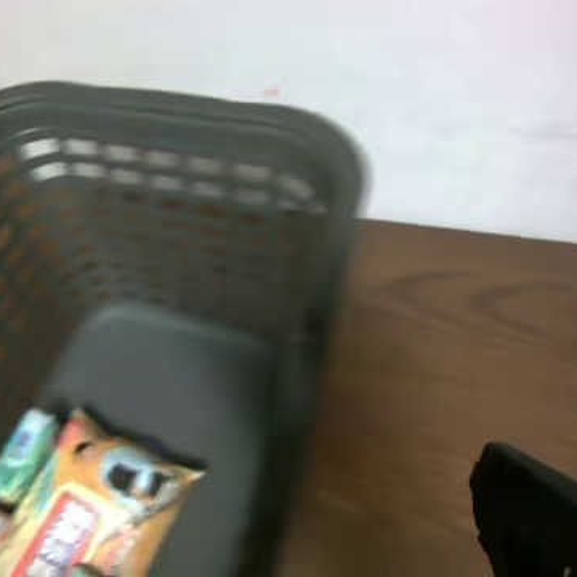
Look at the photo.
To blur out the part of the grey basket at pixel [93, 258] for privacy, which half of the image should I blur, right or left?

left

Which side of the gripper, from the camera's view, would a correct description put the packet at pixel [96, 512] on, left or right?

left

